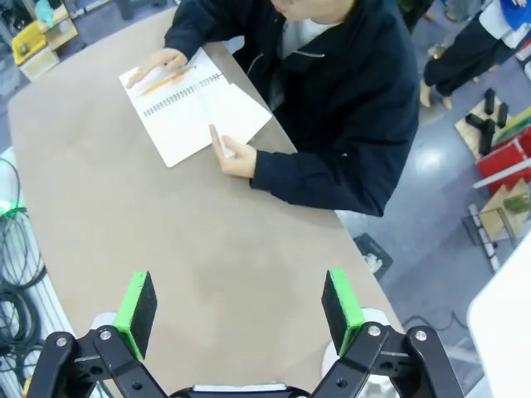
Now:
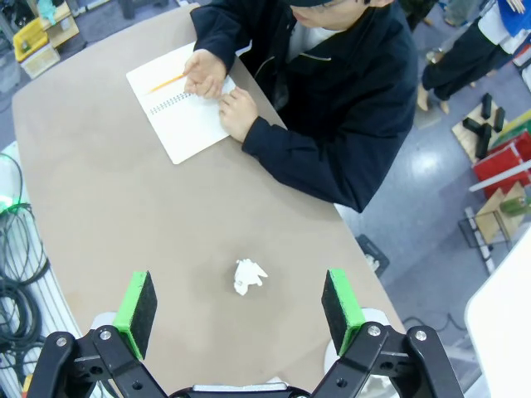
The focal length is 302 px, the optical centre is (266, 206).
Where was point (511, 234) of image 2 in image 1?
[516, 231]
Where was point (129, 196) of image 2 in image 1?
[124, 200]
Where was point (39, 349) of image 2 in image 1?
[38, 352]
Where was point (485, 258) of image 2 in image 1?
[490, 255]
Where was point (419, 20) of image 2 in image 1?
[420, 15]
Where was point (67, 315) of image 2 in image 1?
[65, 319]
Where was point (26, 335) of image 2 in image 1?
[25, 338]
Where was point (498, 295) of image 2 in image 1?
[501, 296]
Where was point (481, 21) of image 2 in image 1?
[482, 15]
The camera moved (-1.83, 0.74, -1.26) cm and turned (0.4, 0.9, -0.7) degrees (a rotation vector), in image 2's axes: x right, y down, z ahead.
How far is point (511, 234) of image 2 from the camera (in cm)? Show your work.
Match in image 1: (516, 231)
Lens distortion: too large to triangulate
Depth ≈ 131.2 cm
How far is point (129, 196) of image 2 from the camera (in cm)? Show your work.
Match in image 1: (124, 200)
Lens distortion: too large to triangulate
Depth ≈ 57.4 cm
